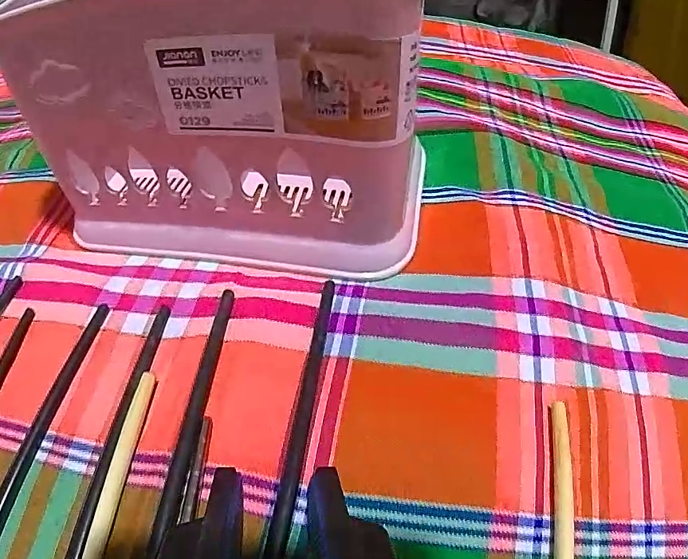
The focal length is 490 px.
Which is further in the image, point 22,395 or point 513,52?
point 513,52

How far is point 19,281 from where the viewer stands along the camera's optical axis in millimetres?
174

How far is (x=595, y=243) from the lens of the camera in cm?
18.7

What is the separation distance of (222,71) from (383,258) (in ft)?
0.28

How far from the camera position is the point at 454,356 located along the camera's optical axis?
149 mm

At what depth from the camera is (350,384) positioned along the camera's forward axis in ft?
0.47

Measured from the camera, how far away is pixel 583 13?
119.0cm

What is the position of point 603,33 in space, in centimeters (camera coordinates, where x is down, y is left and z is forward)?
(-66.6, -69.4, 103.9)

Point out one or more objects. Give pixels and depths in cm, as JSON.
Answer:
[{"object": "pink chopstick basket", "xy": [226, 88], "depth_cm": 13.1}, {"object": "lone pale chopstick", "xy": [560, 489], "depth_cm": 11.6}]

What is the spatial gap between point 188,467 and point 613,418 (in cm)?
12.8

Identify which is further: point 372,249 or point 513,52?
point 513,52

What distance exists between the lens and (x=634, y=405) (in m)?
0.14

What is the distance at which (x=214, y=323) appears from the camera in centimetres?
15.7

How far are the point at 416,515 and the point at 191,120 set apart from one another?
131 mm

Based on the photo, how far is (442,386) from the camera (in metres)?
0.14

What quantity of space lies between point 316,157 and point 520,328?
0.280ft

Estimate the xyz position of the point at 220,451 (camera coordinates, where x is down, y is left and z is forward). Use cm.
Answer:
(4.7, 3.4, 12.7)
